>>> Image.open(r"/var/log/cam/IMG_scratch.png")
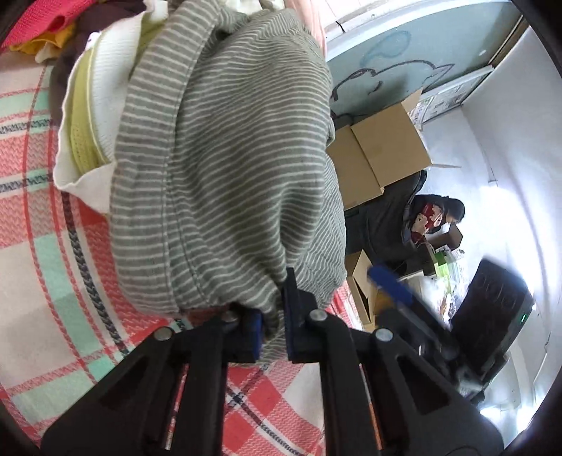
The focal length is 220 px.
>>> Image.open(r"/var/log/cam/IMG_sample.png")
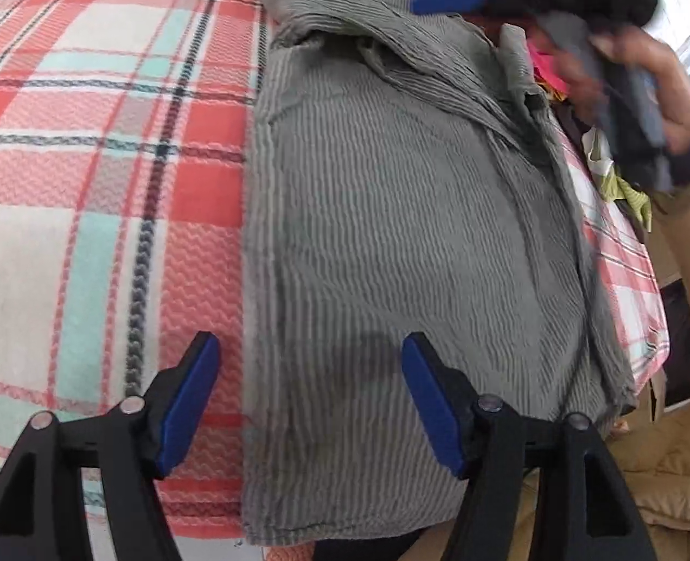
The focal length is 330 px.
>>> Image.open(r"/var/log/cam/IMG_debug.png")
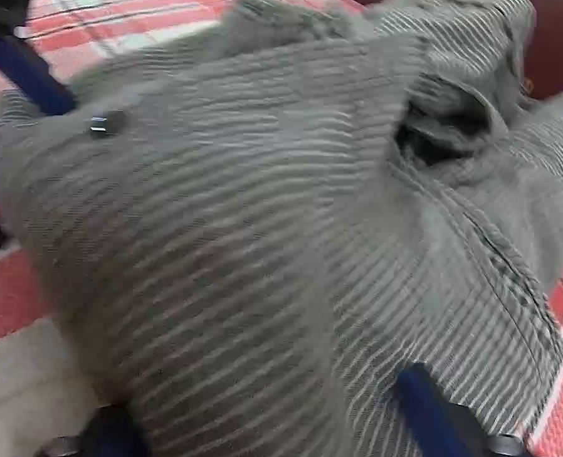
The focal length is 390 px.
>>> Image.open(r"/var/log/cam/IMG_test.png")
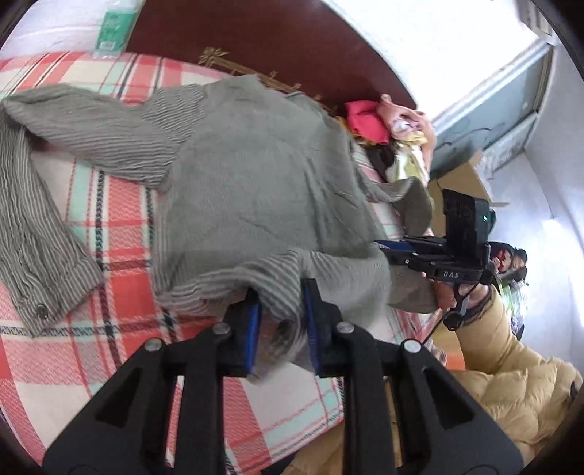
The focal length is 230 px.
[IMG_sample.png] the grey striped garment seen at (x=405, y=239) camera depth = 177 mm
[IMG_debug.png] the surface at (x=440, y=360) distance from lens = 110 mm
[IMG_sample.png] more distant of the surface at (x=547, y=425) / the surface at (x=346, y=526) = The surface at (x=346, y=526)
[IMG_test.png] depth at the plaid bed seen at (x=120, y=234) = 147 mm
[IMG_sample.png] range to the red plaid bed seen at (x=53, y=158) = 107 mm
